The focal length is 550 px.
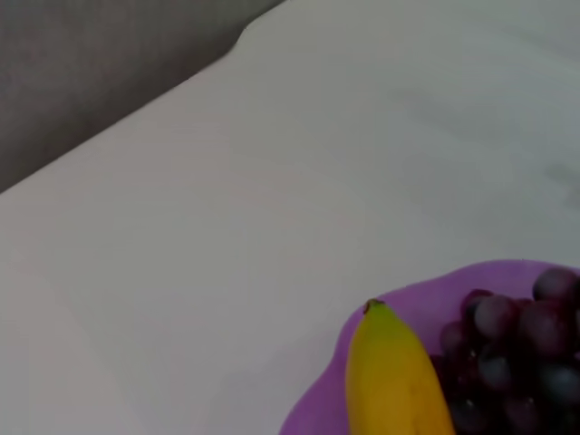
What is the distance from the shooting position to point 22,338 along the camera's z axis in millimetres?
356

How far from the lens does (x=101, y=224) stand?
0.405m

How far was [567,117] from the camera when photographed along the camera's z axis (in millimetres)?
419

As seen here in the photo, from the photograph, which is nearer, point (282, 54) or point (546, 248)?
point (546, 248)

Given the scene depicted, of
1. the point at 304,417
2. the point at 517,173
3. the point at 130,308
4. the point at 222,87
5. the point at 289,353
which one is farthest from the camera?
the point at 222,87

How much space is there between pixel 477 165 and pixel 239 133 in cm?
18.4

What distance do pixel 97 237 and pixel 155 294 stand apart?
0.069 m

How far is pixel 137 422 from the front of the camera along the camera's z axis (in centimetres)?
31.6

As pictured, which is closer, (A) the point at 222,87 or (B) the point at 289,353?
(B) the point at 289,353

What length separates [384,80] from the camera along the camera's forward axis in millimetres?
471

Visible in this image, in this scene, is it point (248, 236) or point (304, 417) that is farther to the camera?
point (248, 236)

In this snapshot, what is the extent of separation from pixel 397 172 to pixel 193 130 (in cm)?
16.9

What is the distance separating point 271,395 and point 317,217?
0.129 metres

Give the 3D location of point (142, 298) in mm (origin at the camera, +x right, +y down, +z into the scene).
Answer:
(-93, 52, 363)

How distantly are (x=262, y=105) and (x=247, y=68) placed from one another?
5.3 centimetres

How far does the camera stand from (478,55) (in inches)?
18.79

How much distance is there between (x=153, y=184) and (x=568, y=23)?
1.260 feet

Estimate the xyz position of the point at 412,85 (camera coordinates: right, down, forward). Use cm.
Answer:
(10.8, -11.3, 46.4)

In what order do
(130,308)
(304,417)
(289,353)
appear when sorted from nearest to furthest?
(304,417), (289,353), (130,308)

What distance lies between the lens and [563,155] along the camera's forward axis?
39.8 cm

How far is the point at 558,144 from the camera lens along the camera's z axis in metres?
0.404

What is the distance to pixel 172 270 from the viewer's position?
374 millimetres

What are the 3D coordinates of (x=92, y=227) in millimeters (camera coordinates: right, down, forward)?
(-139, 6, 404)
